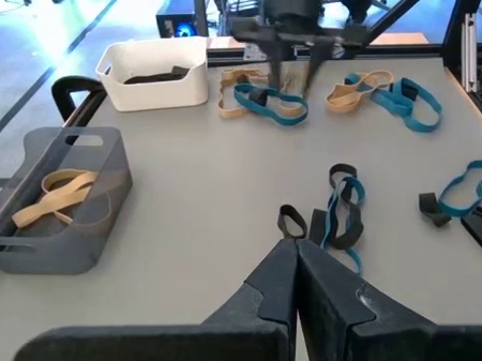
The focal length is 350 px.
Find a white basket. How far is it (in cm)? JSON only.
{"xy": [136, 58], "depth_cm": 72.0}
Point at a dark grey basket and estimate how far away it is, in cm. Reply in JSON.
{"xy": [50, 247], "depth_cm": 36.3}
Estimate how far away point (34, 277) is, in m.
0.403
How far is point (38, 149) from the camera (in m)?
0.477
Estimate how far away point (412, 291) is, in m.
0.372
